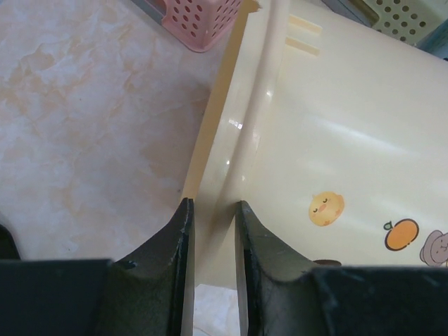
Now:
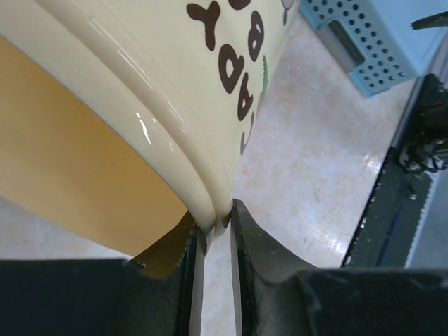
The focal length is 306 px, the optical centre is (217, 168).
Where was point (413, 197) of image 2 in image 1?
out of view
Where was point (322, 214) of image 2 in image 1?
hidden
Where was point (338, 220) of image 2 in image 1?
out of view
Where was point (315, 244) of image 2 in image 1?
hidden
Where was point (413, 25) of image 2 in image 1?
moved
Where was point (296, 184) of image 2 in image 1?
hidden
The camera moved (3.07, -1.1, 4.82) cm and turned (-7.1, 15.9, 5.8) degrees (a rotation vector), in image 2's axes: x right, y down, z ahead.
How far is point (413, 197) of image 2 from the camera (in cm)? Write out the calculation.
Match in image 1: out of view, so can't triangulate
Estimated depth ≈ 51.3 cm
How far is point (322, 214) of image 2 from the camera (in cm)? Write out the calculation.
Match in image 1: hidden, so can't triangulate
Estimated depth ≈ 43.5 cm
